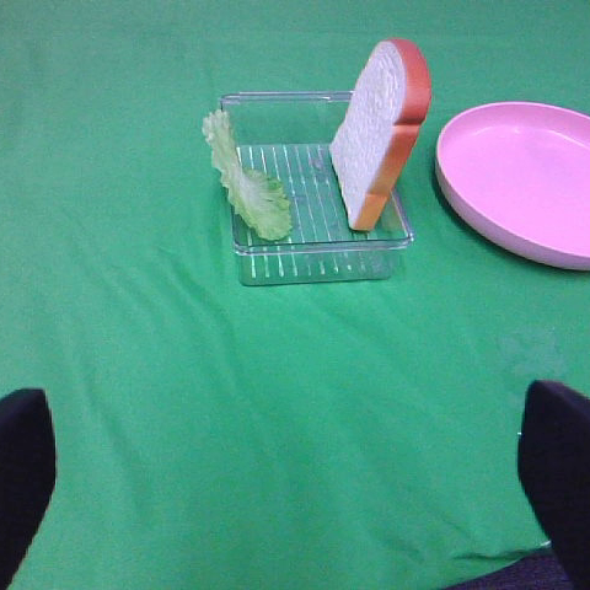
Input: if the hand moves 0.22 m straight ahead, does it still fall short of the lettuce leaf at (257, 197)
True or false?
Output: True
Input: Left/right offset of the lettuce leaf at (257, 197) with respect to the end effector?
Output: 0.019 m left
